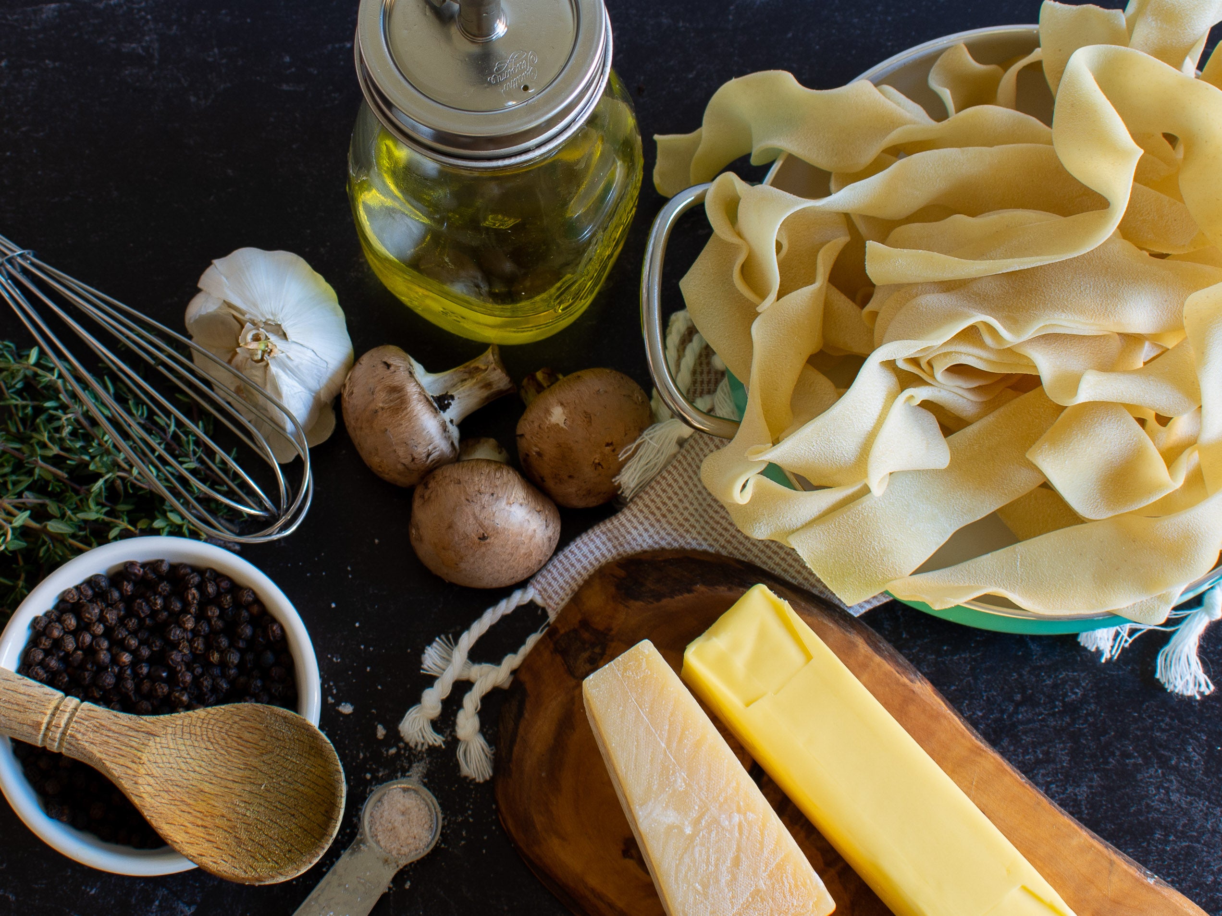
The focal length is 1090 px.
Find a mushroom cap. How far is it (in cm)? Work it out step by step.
Position in the image: (482, 524)
Opposite edges: (412, 509), (557, 540)
Size in the image = √((557 - 412)² + (540 - 509)²) = 148 px
Physical size ≈ 4.5 cm
Depth = focal length × physical size / size in the image = 1090 × 4.5 / 148 = 33.1 cm
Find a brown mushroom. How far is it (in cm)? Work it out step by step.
Position in the image: (414, 409)
Opposite edges: (350, 435), (505, 372)
Size in the image = √((505 - 350)² + (435 - 372)²) = 167 px
Physical size ≈ 5.2 cm
Depth = focal length × physical size / size in the image = 1090 × 5.2 / 167 = 33.9 cm
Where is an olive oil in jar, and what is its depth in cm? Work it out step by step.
Position in the image: (498, 225)
Opposite edges: (363, 244), (635, 205)
Size in the image = √((635 - 363)² + (244 - 205)²) = 275 px
Physical size ≈ 7.8 cm
Depth = focal length × physical size / size in the image = 1090 × 7.8 / 275 = 30.9 cm
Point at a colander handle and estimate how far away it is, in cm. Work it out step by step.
Position in the image: (655, 318)
Opposite edges: (660, 210), (692, 428)
Size in the image = √((692 - 660)² + (428 - 210)²) = 220 px
Physical size ≈ 6.1 cm
Depth = focal length × physical size / size in the image = 1090 × 6.1 / 220 = 30.2 cm
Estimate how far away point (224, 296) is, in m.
0.33
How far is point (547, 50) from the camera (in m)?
0.26
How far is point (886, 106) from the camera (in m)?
0.29
